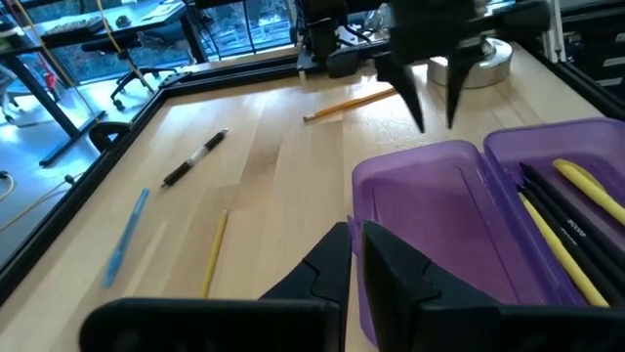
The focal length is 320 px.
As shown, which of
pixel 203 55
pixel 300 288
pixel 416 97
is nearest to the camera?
pixel 300 288

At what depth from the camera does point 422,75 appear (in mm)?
549

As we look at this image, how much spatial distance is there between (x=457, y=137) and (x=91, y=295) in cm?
46.5

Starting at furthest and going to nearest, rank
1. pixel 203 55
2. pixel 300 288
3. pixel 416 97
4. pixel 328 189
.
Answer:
1. pixel 203 55
2. pixel 328 189
3. pixel 416 97
4. pixel 300 288

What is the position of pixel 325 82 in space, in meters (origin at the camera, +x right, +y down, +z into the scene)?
(0.019, -0.185, 0.602)

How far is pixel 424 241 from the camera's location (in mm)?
299

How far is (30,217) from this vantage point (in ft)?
6.350

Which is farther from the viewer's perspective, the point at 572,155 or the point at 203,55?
the point at 203,55

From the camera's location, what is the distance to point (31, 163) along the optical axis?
2467mm

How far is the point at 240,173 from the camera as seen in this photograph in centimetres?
44.1

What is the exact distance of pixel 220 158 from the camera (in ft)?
1.568

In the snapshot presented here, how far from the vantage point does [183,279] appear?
12.82 inches

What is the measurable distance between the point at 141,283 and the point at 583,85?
61.2 centimetres

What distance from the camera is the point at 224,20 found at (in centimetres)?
261.2

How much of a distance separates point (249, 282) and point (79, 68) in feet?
13.716

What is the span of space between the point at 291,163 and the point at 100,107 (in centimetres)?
341.8

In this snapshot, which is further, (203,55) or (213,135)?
(203,55)

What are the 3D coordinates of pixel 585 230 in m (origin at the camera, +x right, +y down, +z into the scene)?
(0.235, 0.044, 0.272)

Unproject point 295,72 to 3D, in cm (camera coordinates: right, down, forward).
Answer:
(-4.1, -21.9, 64.7)

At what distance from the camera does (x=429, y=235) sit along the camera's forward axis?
0.304m

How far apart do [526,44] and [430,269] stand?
0.649 m

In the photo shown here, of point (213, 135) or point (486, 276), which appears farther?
point (213, 135)

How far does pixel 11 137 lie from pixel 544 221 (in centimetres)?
402.7
